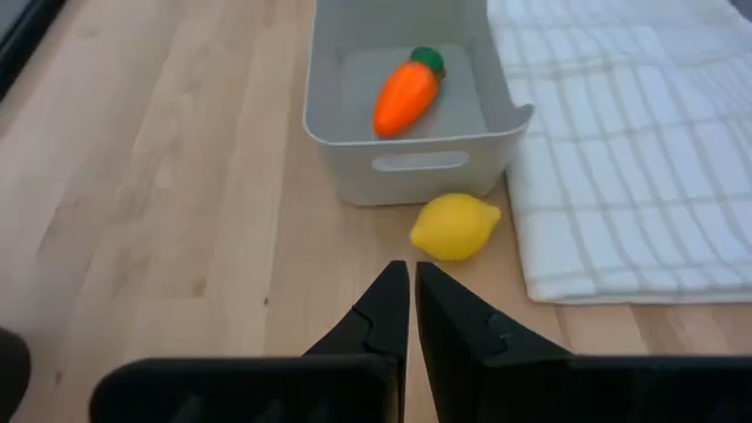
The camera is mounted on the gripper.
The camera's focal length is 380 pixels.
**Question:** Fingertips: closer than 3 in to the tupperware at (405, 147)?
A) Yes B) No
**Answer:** B

